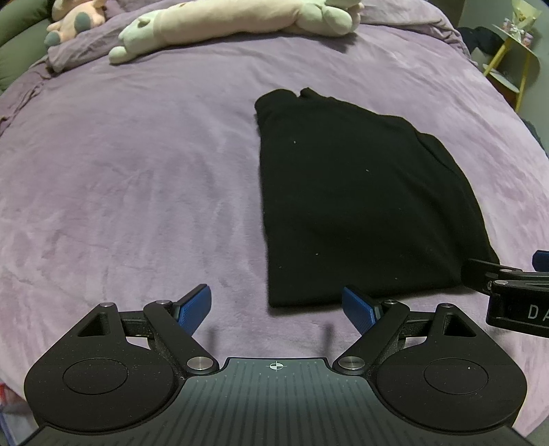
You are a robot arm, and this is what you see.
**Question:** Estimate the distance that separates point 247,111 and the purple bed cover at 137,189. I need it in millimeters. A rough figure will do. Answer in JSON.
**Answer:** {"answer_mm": 184}

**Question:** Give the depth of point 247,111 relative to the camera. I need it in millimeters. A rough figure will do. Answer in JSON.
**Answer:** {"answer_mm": 336}

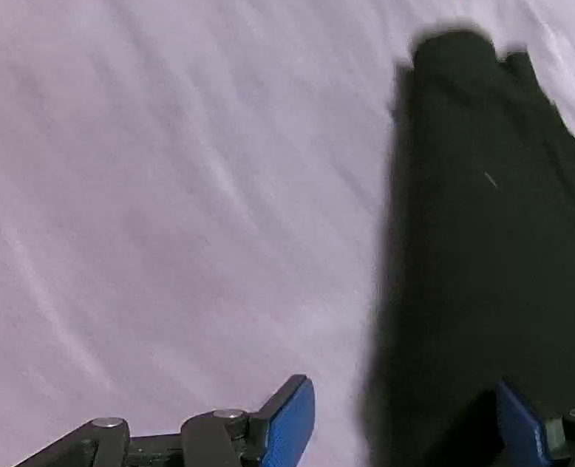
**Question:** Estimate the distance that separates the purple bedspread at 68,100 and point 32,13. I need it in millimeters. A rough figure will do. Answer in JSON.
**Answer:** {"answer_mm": 55}

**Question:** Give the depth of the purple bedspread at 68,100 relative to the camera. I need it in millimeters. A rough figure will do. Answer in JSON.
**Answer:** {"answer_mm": 197}

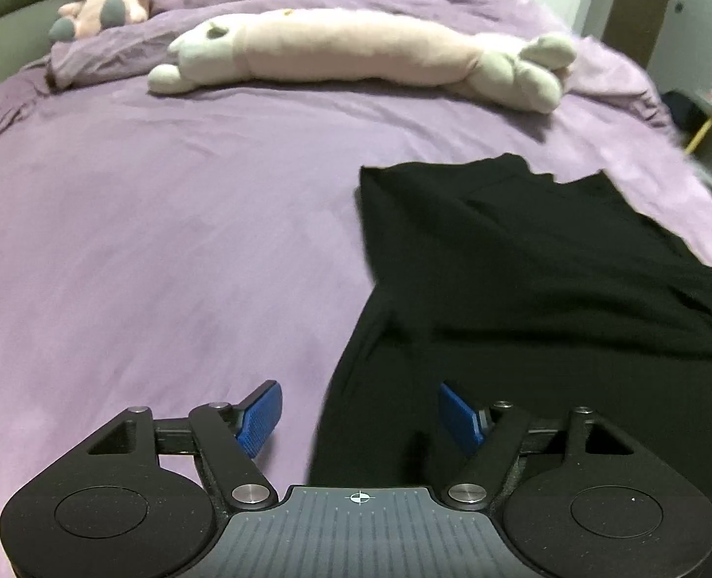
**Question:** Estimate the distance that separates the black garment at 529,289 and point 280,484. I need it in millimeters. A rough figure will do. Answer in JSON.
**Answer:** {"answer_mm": 203}

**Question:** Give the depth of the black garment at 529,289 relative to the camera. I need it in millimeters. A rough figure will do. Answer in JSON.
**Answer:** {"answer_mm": 239}

